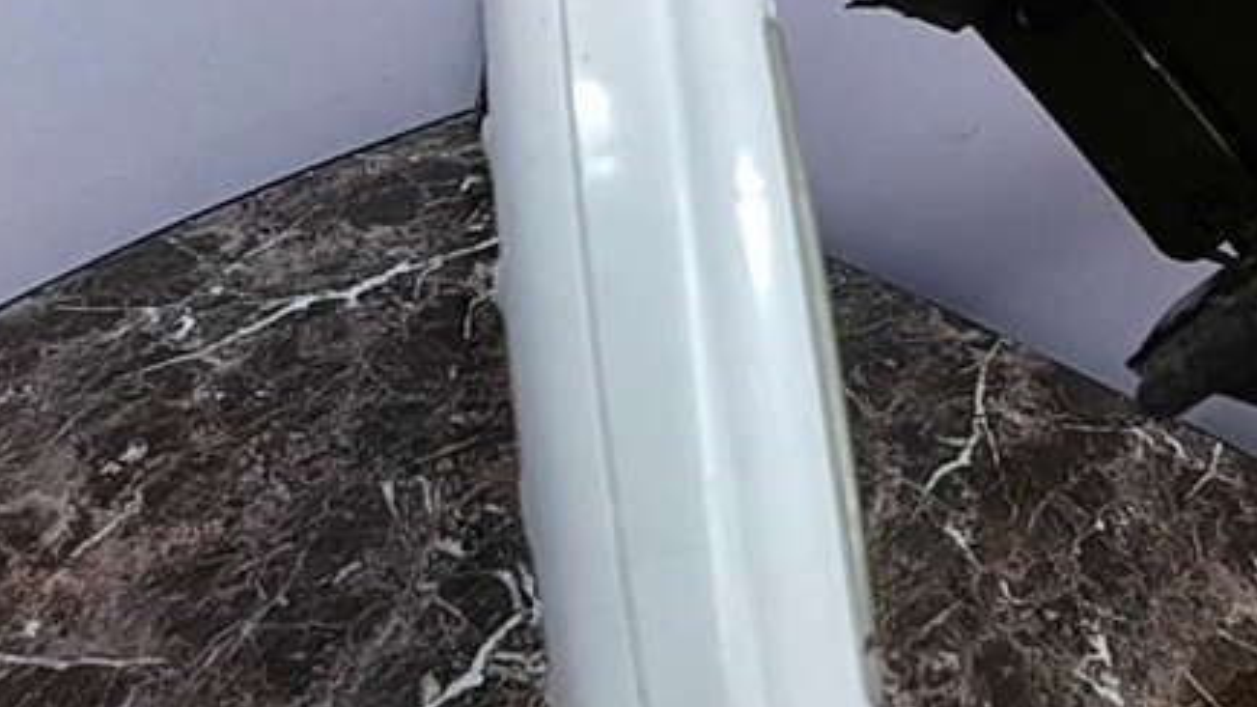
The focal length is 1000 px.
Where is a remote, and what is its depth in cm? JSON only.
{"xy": [670, 467], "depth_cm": 5.9}
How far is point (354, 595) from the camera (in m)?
0.372
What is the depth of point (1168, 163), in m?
0.135
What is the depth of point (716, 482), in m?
0.060
